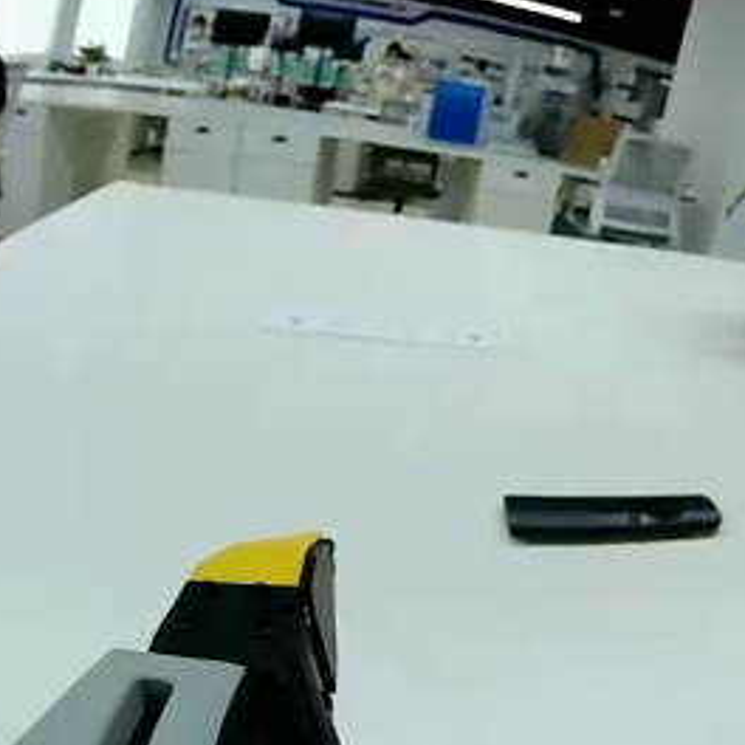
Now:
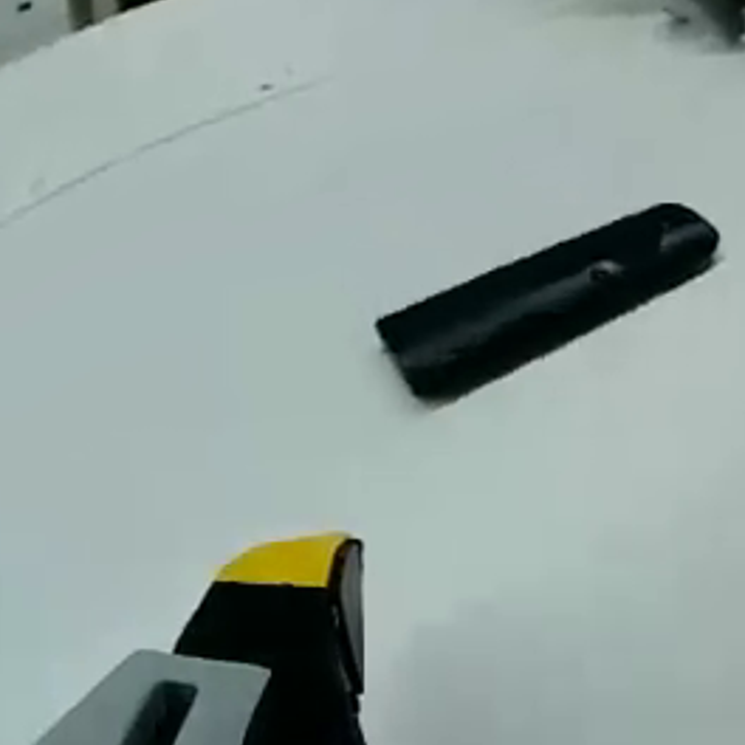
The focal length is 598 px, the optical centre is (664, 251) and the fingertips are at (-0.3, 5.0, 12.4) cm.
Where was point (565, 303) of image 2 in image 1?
[609, 525]
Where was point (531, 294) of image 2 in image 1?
[591, 515]
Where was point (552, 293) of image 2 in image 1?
[603, 519]
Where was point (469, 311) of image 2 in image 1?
[554, 510]
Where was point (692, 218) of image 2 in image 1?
[710, 507]
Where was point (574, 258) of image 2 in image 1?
[627, 505]
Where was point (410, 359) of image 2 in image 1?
[515, 519]
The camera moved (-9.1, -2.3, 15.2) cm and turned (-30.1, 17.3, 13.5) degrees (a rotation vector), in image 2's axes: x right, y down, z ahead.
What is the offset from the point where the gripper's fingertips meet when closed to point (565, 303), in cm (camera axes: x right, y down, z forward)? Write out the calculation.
Match in image 1: (609, 525)
Lens distortion: large, but it mostly cancels out here
With the camera's turn undone = (609, 525) rotated by (30.1, -17.3, -13.5) degrees = (457, 227)
Shift in x = 457 - 565 = -108 px
Pixels from centre = 457 - 664 = -207 px
Depth = (focal length × move right - pixels from centre × move ahead) / shift = (598 × (-9.1) - (-207) × 15.2) / (-108) = (-5441.8 - (-3146.4)) / (-108) = -2295.4 / (-108) = 21.3 cm
Right of the camera = (x - centre x) × depth / focal length = (565 - 664) × 21.3 / 598 = -3.5 cm
Down from the camera = (y - centre y) × depth / focal length = (303 - 251) × 21.3 / 598 = 1.9 cm
From the fingertips = (right, down, depth) - fingertips = (-3.5, 1.9, 21.3) - (-0.3, 5.0, 12.4) = (-3.2, -3.1, 8.9) cm
Is that point where the fingertips would close? no
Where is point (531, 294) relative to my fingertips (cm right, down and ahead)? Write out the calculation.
Match in image 1: (591, 515)
Lens distortion: large, but it mostly cancels out here
With the camera's turn undone = (591, 515) rotated by (30.1, -17.3, -13.5) degrees = (436, 223)
Shift in x = 436 - 531 = -95 px
Pixels from centre = 436 - 664 = -228 px
Depth = (focal length × move right - pixels from centre × move ahead) / shift = (598 × (-9.1) - (-228) × 15.2) / (-95) = (-5441.8 - (-3465.6)) / (-95) = -1976.2 / (-95) = 20.8 cm
Right of the camera = (x - centre x) × depth / focal length = (531 - 664) × 20.8 / 598 = -4.6 cm
Down from the camera = (y - centre y) × depth / focal length = (294 - 251) × 20.8 / 598 = 1.5 cm
From the fingertips = (right, down, depth) - fingertips = (-4.6, 1.5, 20.8) - (-0.3, 5.0, 12.4) = (-4.3, -3.5, 8.4) cm
Is that point where the fingertips would close? no
